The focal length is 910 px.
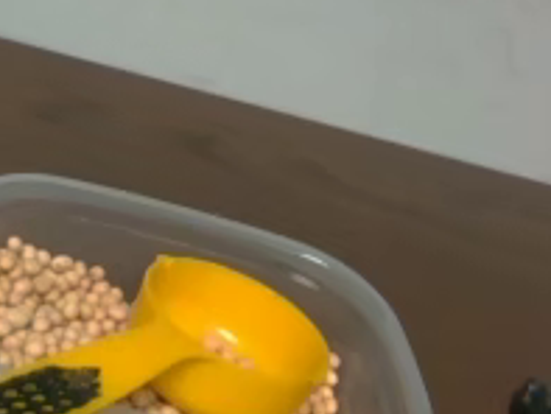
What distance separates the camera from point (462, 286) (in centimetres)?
55.0

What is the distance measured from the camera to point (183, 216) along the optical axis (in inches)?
13.14

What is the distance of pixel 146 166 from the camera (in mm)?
520

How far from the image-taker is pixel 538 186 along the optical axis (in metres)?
0.732

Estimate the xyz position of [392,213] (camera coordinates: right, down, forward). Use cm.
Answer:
(6.7, 0.4, 59.5)

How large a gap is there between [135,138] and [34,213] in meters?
0.231

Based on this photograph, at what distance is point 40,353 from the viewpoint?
0.275 m

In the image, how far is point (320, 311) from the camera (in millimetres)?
345

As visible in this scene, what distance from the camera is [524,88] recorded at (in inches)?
27.17

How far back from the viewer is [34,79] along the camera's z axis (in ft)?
1.816

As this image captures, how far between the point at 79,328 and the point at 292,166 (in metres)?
0.311

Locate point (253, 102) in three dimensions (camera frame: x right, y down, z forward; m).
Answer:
(-0.018, -0.074, 0.655)

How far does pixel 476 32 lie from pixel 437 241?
0.161 meters

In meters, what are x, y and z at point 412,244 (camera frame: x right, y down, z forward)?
(0.074, 0.022, 0.569)

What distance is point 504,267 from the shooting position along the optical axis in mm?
592
